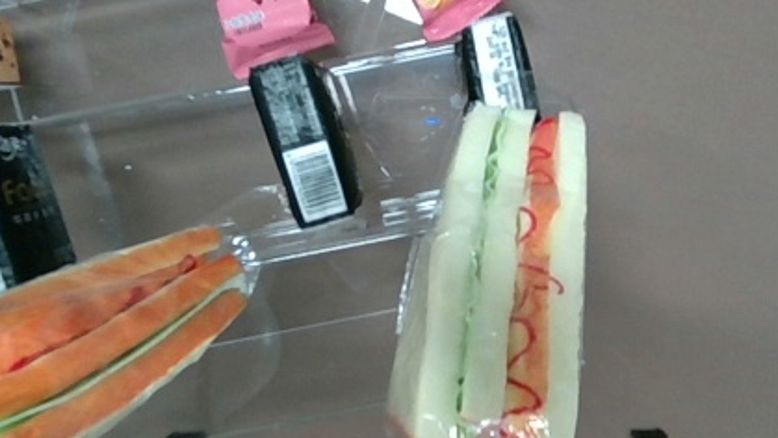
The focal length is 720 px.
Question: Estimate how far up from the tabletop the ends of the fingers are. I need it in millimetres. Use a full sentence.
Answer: To bring its tips level with the tabletop, the hand must descend 304 millimetres.

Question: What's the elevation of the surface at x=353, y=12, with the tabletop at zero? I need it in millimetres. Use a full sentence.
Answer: Relative to the tabletop, the height of the surface at x=353, y=12 is 0 millimetres.

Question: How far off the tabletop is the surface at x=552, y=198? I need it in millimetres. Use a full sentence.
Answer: Measured up from the tabletop, the surface at x=552, y=198 is at 191 millimetres.

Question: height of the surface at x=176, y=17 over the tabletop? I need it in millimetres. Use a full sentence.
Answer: Measured up from the tabletop, the surface at x=176, y=17 is at 0 millimetres.

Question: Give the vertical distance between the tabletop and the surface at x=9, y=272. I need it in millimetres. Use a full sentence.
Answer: Relative to the tabletop, the height of the surface at x=9, y=272 is 140 millimetres.

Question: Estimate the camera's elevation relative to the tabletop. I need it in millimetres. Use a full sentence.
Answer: The camera is 454 millimetres above the tabletop.

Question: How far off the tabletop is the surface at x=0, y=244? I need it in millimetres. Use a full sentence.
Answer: The surface at x=0, y=244 is 140 millimetres above the tabletop.

